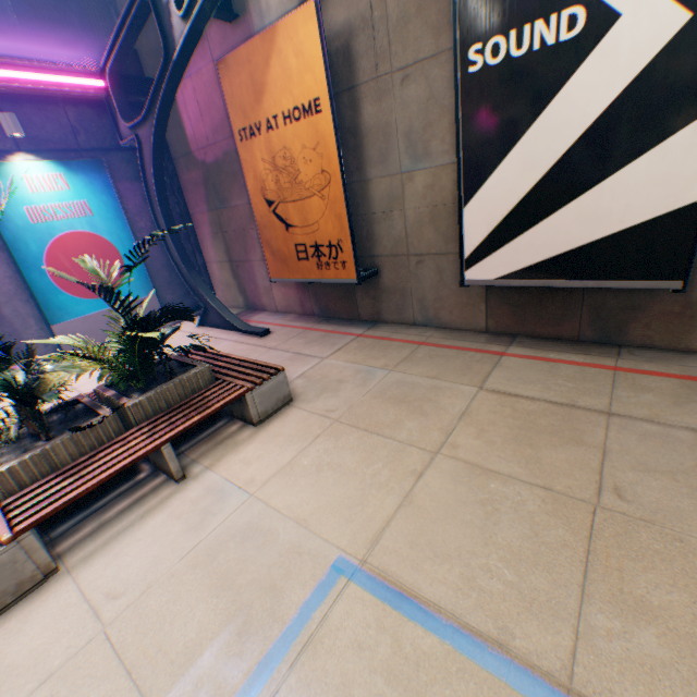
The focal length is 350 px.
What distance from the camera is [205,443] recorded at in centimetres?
486

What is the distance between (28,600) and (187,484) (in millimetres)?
1544

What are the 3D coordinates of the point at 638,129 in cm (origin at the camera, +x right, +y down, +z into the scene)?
(315, -238, 379)

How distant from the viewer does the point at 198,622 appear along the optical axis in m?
2.71

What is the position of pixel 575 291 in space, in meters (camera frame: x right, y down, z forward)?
(3.60, -0.91, 5.52)

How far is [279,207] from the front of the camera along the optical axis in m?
7.38

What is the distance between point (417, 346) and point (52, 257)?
28.8 feet

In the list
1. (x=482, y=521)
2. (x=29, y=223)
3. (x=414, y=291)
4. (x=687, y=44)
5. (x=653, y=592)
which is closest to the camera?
(x=653, y=592)

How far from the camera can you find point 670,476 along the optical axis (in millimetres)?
3215

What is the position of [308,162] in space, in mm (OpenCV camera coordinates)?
(-739, -3453, 6480)

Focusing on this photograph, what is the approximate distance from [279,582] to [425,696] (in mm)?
1318

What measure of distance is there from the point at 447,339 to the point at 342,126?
4.56 m

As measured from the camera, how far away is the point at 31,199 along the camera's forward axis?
25.8 ft

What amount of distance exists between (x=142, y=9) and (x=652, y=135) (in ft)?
28.3

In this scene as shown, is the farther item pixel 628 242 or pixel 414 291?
pixel 414 291

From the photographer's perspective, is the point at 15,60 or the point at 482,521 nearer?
the point at 482,521

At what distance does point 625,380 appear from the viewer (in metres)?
4.63

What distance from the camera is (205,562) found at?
10.4 ft

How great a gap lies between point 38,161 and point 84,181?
33.9 inches

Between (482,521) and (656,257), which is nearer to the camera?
(482,521)

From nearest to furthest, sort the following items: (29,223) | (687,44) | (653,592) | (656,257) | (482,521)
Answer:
1. (653,592)
2. (482,521)
3. (687,44)
4. (656,257)
5. (29,223)

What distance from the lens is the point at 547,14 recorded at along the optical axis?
3.84 m

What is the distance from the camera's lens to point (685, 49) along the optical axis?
338 centimetres
